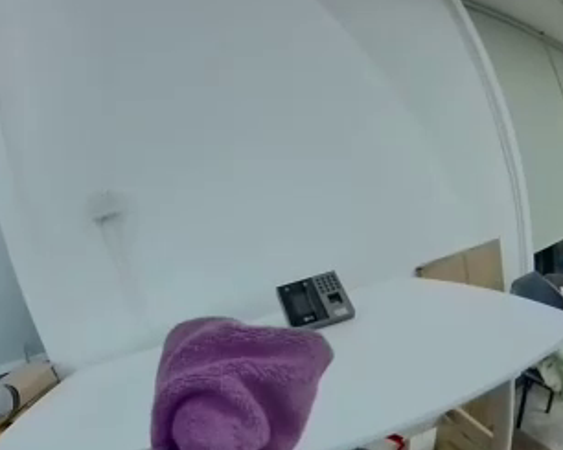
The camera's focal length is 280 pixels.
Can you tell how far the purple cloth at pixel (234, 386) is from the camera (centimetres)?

8.8 centimetres

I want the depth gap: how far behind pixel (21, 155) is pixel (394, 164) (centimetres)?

44.6 centimetres

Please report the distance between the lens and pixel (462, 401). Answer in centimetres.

28.8 centimetres

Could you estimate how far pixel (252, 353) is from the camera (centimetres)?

10.2 centimetres

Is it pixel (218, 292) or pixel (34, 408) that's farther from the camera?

Pixel (218, 292)

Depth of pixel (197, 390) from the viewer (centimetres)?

8.4 centimetres

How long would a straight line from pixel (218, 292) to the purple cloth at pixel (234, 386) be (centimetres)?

86.0 centimetres

